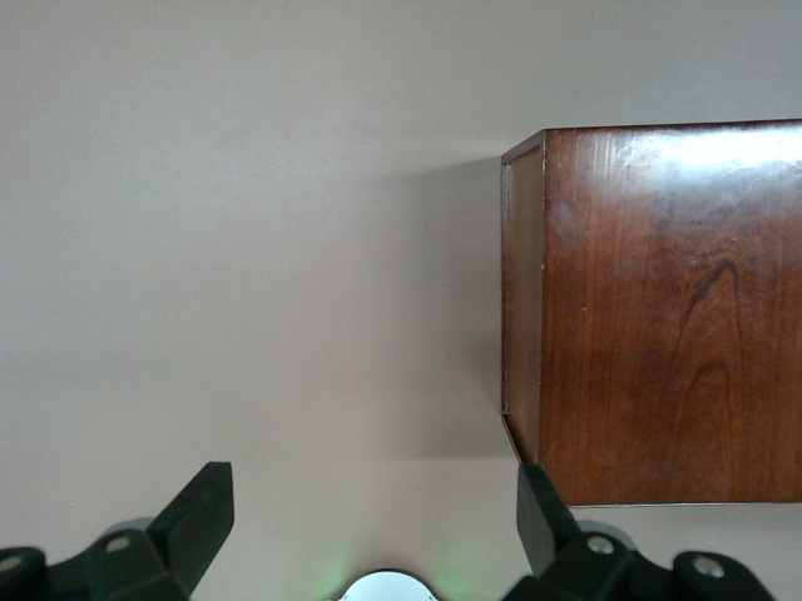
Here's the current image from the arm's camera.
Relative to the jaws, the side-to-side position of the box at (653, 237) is 219 mm to the right.
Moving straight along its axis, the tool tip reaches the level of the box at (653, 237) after 252 mm.
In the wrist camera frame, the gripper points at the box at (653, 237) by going up.
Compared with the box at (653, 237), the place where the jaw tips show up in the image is lower.
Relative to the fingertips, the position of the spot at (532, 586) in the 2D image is lower.
